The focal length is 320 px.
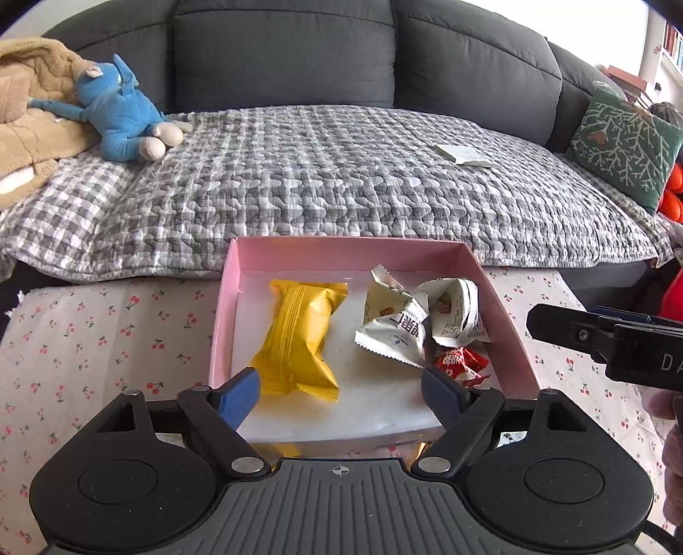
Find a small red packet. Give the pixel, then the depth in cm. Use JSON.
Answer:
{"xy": [458, 365], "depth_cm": 22.9}

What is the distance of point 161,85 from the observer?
0.55m

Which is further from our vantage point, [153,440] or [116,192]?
[116,192]

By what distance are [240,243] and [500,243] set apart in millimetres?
313

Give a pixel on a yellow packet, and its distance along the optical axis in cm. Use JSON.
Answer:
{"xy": [301, 337], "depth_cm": 22.2}

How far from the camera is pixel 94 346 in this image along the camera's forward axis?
24.4 cm

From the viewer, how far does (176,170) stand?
38.2 centimetres

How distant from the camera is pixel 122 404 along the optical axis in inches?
3.05

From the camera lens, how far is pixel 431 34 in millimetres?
606

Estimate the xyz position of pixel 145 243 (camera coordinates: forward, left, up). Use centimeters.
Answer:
(30.1, 21.8, 5.7)

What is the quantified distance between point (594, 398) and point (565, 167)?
700 millimetres

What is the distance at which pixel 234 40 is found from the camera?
0.53m

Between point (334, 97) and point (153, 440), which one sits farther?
point (334, 97)

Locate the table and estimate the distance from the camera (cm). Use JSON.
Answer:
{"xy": [106, 342], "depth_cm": 25.0}

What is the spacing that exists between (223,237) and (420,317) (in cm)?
21.8

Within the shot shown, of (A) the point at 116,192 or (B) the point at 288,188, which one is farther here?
(A) the point at 116,192

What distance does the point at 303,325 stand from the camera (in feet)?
0.75

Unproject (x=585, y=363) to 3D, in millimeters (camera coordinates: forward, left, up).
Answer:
(290, -288, -81)

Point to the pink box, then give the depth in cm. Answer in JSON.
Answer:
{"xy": [503, 340], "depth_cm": 26.6}

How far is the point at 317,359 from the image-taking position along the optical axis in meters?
0.22

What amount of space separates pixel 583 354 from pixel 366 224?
12.09 inches
